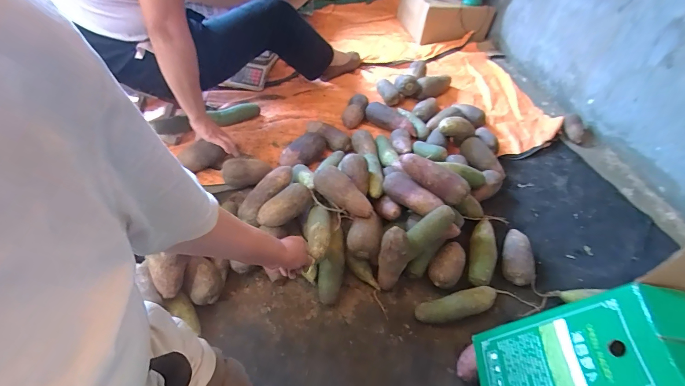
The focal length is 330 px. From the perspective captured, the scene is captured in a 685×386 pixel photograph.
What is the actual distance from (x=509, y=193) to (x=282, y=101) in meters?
0.827

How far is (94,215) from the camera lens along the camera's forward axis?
0.202 m

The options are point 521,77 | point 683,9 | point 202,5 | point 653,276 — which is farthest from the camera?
point 521,77

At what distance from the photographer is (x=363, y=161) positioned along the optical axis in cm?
83.3

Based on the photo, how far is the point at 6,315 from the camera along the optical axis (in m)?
0.157

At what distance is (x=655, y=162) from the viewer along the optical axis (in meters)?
0.994

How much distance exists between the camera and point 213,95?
46.94 inches

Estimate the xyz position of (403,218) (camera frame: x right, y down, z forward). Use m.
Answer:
(0.165, 0.070, 0.907)

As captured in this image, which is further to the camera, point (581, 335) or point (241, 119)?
point (241, 119)

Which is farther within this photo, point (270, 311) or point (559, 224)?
point (559, 224)

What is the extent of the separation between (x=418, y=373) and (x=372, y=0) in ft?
5.696

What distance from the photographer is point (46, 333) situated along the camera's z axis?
0.171 meters

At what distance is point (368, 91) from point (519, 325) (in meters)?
1.038

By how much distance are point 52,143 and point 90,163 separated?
0.028 meters

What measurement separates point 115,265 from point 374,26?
1698 millimetres

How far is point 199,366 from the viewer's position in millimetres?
326

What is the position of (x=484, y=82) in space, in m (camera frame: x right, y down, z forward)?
(0.576, -0.448, 1.362)

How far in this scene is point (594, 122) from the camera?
113.9cm

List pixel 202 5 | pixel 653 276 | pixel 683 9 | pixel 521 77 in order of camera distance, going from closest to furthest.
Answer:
pixel 653 276 → pixel 683 9 → pixel 202 5 → pixel 521 77

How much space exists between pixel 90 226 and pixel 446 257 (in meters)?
0.722

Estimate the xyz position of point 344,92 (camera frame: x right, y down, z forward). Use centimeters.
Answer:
(0.9, -39.0, 129.8)

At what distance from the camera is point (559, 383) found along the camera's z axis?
0.424 metres

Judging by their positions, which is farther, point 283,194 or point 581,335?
point 283,194
